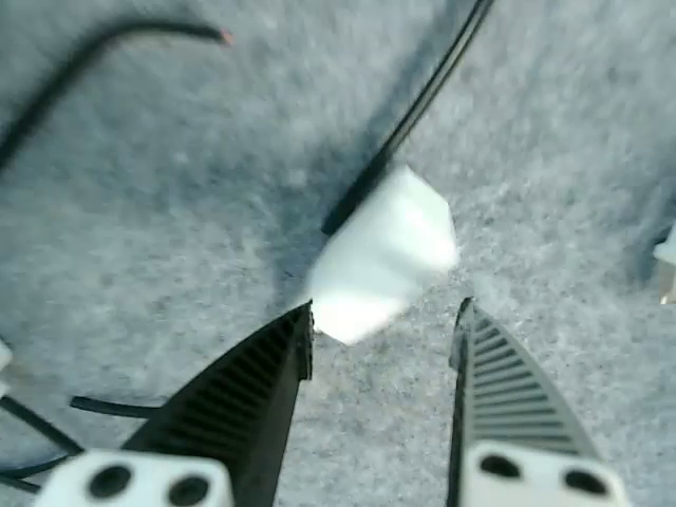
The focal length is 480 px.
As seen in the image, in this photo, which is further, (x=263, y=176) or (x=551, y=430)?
(x=263, y=176)

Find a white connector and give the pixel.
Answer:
(386,255)

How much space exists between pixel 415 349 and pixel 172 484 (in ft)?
0.431

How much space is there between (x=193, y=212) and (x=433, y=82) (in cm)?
8.9

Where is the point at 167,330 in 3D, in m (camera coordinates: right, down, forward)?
(-0.066, 0.030, 0.186)

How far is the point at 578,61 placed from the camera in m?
0.144

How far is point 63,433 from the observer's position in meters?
0.209

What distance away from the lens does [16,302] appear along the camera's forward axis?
17.9 cm

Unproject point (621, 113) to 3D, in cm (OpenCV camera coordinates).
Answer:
(8.9, -4.4, 15.1)

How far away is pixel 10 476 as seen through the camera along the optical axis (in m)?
0.223

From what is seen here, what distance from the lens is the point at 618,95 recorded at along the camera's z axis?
14.8cm

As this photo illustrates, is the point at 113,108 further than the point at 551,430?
Yes

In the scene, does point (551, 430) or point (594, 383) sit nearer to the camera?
point (551, 430)

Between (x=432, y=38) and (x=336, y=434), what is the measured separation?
163mm

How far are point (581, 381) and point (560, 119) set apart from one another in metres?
0.112

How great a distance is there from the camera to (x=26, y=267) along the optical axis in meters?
0.173

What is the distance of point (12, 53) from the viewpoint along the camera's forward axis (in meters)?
0.143

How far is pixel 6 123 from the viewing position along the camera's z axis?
0.497 ft
